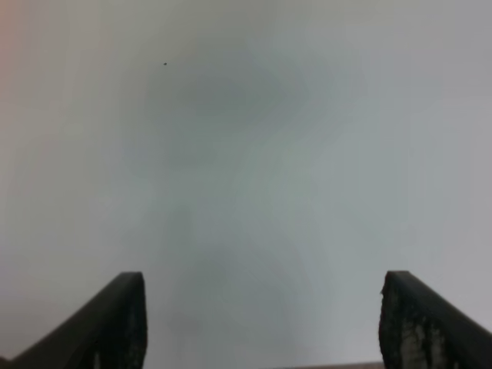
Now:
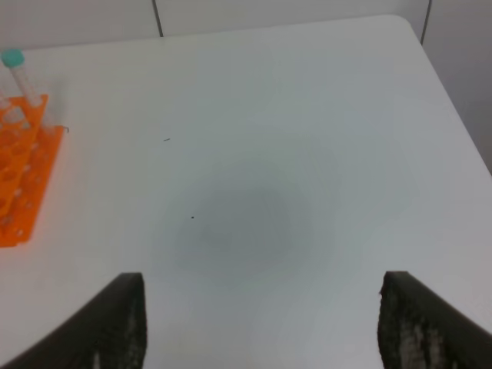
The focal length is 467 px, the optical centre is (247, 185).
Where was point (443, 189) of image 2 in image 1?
[469, 39]
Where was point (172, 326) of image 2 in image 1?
[150, 194]
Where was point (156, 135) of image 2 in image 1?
out of view
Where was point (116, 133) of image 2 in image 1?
out of view
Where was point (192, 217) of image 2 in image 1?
[170, 66]
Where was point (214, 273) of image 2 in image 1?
[197, 136]
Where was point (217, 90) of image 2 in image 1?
out of view
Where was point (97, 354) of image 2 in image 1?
on the gripper
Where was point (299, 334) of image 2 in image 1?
[289, 206]
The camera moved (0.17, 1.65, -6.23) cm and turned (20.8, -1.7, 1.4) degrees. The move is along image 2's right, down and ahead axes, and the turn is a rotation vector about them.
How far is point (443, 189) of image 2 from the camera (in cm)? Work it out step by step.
Match in image 1: (469, 39)
Lens distortion: small
With the camera's turn undone = (469, 39) rotated by (-20.8, 1.7, -1.4) degrees = (474, 207)
Parallax in x = 474 − 443 = 31 px
Pixels from centre = 474 − 247 = 227 px
Depth = (focal length × move right − pixels from centre × move ahead) / parallax = (467 × 0.17 − 227 × (-6.23)) / 31 = (79.39 − (-1414.21)) / 31 = 1493.6 / 31 = 48.2 cm
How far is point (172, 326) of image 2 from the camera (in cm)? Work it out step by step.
Match in image 1: (150, 194)
Lens distortion: small
With the camera's turn undone = (150, 194) rotated by (-20.8, 1.7, -1.4) degrees = (160, 375)
Parallax in y = 375 − 326 = 49 px
Pixels from centre = 375 − 185 = 190 px
Depth = (focal length × move down − pixels from centre × move ahead) / parallax = (467 × 1.65 − 190 × (-6.23)) / 49 = (770.55 − (-1183.7)) / 49 = 1954.25 / 49 = 39.9 cm
